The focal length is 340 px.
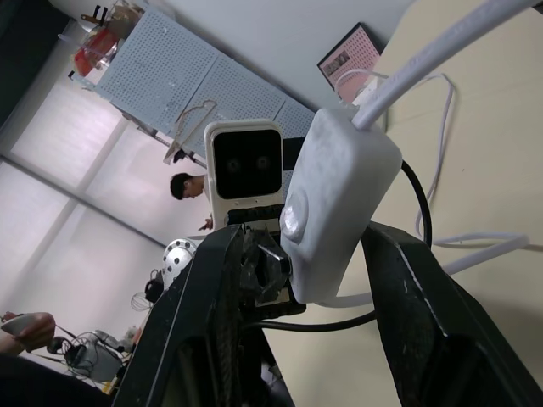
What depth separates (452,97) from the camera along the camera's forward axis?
42.3 cm

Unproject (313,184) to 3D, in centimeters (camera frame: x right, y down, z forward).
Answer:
(1.2, -0.5, 8.6)

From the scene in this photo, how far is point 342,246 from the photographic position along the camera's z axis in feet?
0.291

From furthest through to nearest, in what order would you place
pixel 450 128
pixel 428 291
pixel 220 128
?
pixel 450 128
pixel 220 128
pixel 428 291

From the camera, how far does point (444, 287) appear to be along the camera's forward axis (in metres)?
0.065

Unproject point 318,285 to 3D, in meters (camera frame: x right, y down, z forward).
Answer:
(0.015, 0.024, 0.099)

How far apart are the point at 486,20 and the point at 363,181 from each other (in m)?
0.036

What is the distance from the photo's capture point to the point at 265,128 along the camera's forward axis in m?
0.197

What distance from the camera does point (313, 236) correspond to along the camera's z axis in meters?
0.087

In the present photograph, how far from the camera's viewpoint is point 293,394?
0.357 metres

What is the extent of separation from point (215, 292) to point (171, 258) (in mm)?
269

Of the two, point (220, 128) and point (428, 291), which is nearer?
point (428, 291)

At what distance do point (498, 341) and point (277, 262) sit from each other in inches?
2.21

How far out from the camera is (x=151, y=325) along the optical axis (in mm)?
62

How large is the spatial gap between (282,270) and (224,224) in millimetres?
118

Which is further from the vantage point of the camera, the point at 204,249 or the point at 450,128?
the point at 450,128

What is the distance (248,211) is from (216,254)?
130 millimetres

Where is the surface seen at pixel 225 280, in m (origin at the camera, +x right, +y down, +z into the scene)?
(-0.009, 0.016, 0.071)

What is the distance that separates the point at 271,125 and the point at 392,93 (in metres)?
0.133

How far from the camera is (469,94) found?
15.54 inches

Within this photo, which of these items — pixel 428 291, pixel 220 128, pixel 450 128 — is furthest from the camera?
pixel 450 128

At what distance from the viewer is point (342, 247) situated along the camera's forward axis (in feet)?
0.292
